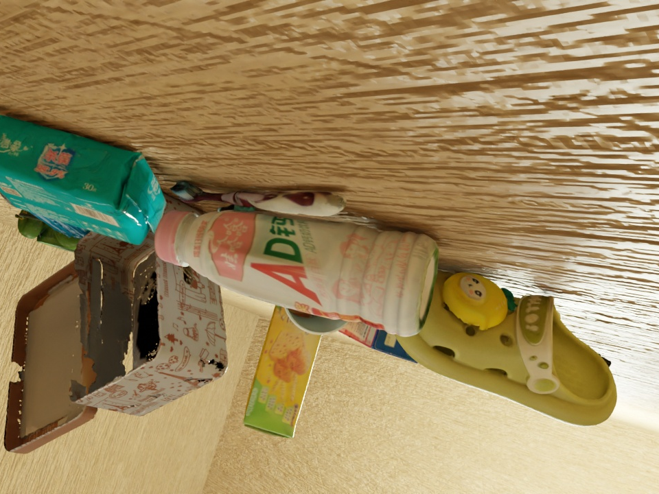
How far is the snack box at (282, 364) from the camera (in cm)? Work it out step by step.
Edges: (284, 309), (250, 427)
Real size across the line of sight ≈ 17.1 cm
Apparent size = sqrt((284 - 250)^2 + (427 - 309)^2) = 123 px
Focal length ≈ 630 px
Depth = focal length * real size / apparent size = 630 * 17.1 / 123 = 87.6 cm
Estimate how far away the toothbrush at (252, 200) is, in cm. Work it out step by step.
Edges: (172, 193), (345, 206)
Real size across the line of sight ≈ 12.0 cm
Apparent size = sqrt((345 - 172)^2 + (206 - 193)^2) = 173 px
Depth = focal length * real size / apparent size = 630 * 12.0 / 173 = 43.7 cm
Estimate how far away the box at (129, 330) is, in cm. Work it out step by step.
Edges: (12, 343), (226, 343)
Real size across the line of sight ≈ 20.6 cm
Apparent size = 226 - 12 = 214 px
Depth = focal length * real size / apparent size = 630 * 20.6 / 214 = 60.6 cm
